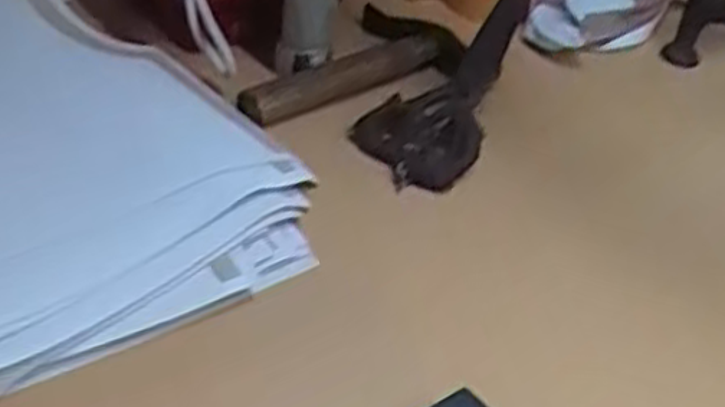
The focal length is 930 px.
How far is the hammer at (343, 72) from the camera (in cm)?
69.9
